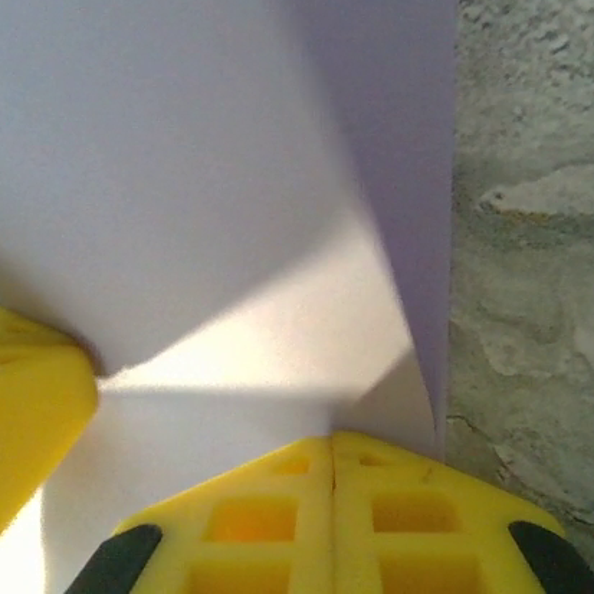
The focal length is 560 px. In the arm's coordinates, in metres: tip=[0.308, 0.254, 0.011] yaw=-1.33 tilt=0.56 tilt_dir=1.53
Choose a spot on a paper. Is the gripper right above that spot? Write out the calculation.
Paper: at (124, 94)
Where the gripper would land: (338, 459)
Gap right in the picture ~ -0.039 m
Gap up in the picture ~ 0.059 m
Picture right, in the arm's axes = (cos(yaw), sin(yaw)) = (cos(-1.33), sin(-1.33)) = (0.238, -0.971)
Picture up, in the arm's axes = (-sin(yaw), cos(yaw)) = (0.971, 0.238)
Move = gap right * picture right + gap up * picture up = -0.039 * (0.238, -0.971) + 0.059 * (0.971, 0.238) = (0.048, 0.052) m
Goal = tip + move = (0.308, 0.254) + (0.048, 0.052) = (0.356, 0.306) m
Length of the move = sqrt(0.048**2 + 0.052**2) = 0.071 m
Lined up (within 0.02 m)? 0.071 >= 0.02, so no
